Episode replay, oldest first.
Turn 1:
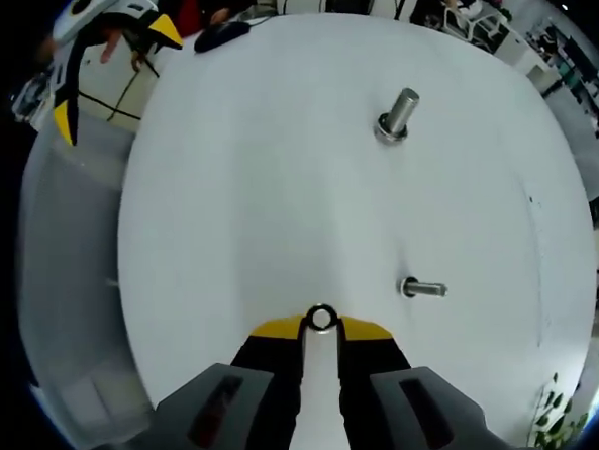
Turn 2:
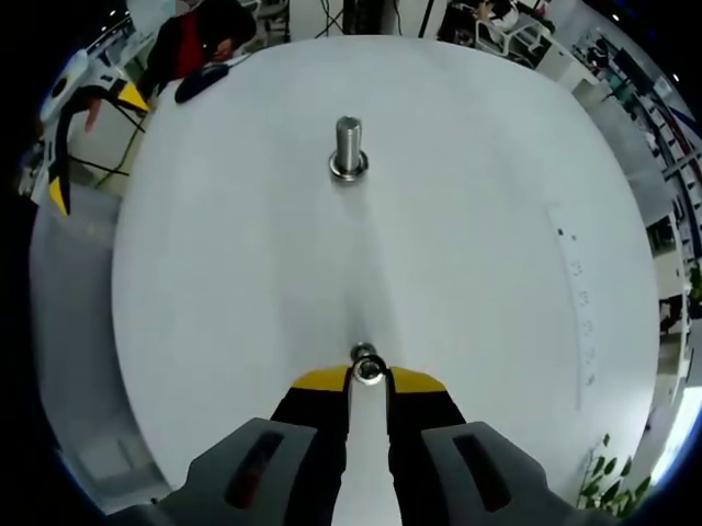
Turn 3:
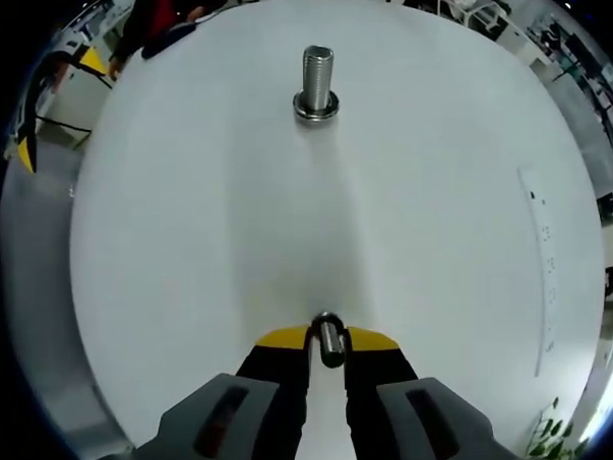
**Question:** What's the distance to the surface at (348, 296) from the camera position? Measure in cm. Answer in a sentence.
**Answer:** The depth of the surface at (348, 296) is 13.7cm.

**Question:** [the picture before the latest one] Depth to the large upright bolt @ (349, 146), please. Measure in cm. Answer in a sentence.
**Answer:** The depth of the large upright bolt @ (349, 146) is 15.8cm.

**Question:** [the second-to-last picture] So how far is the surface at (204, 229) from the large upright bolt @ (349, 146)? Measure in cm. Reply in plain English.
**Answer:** Straight-line distance, the surface at (204, 229) to the large upright bolt @ (349, 146): 15.7cm.

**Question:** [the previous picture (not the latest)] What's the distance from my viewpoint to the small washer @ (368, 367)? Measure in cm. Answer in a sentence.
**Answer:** The distance from the camera to the small washer @ (368, 367) is 12.2cm.

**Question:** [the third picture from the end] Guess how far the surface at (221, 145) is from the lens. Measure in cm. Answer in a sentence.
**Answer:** The estimated depth of the surface at (221, 145) from the camera is 20.7cm.

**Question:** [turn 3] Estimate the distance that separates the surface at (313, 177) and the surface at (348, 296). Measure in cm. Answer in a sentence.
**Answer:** The distance of the surface at (313, 177) from the surface at (348, 296) is about 8.6cm.

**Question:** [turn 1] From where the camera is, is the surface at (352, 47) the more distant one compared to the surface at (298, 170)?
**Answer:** yes

